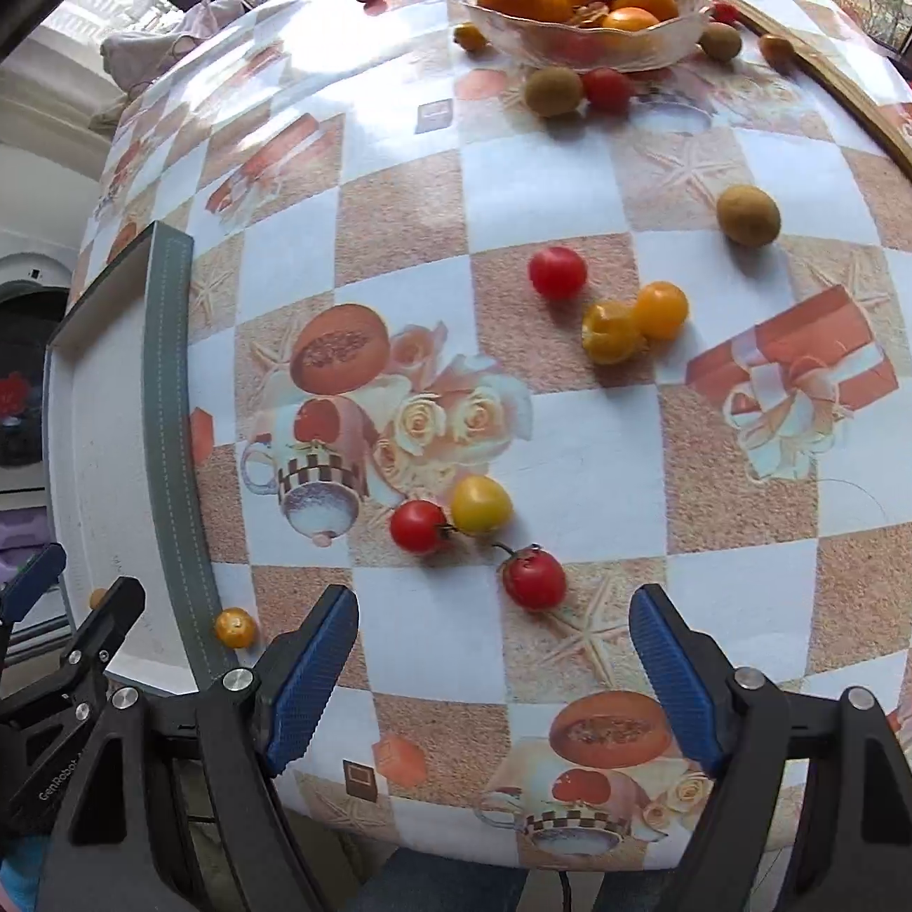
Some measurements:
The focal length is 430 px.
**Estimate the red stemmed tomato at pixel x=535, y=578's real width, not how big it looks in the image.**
2.2 centimetres

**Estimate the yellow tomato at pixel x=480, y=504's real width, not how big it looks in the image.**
2.2 centimetres

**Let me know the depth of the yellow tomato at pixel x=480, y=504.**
15.0 centimetres

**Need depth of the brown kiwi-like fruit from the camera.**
11.7 centimetres

